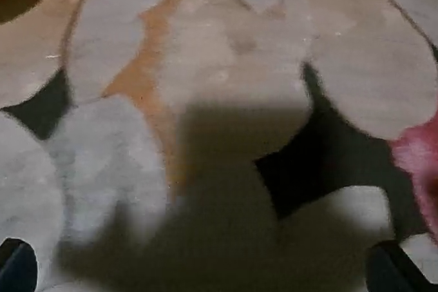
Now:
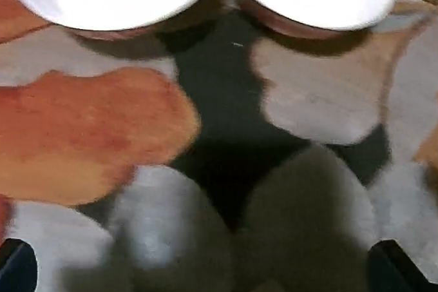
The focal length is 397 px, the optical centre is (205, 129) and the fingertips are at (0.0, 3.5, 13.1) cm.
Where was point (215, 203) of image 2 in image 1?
out of view
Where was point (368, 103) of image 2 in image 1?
[48, 52]
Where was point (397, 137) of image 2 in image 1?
[80, 78]
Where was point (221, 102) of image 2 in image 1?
out of view
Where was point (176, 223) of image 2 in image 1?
out of view
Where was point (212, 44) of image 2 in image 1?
out of view
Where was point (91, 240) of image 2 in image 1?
out of view
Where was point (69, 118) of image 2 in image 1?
out of view
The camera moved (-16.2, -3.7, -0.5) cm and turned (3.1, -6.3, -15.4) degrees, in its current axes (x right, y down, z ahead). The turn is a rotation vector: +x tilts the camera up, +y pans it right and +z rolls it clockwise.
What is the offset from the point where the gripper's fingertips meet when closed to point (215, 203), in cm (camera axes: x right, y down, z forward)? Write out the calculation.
Same point in image 1: out of view, so can't triangulate
Estimated depth ~ 20.8 cm
Right of the camera = (x - centre x) * depth / focal length = (215 - 205) * 20.8 / 397 = 0.5 cm
Down from the camera = (y - centre y) * depth / focal length = (203 - 129) * 20.8 / 397 = 3.9 cm
From the fingertips = (right, down, depth) - fingertips = (0.5, 3.9, 20.8) - (0.0, 3.5, 13.1) = (0.5, 0.4, 7.7) cm
Would the fingertips close on that exact spot? no
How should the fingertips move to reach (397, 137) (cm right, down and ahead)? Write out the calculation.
Same point in image 1: (80, 78)
Lens distortion: too large to triangulate
Estimated depth ~ 23.4 cm
Right of the camera ~ 12.4 cm
Down from the camera ~ 0.5 cm
From the fingertips = (right, down, depth) - fingertips = (12.4, 0.5, 23.4) - (0.0, 3.5, 13.1) = (12.4, -3.0, 10.3) cm
Would the fingertips close on that exact spot? no
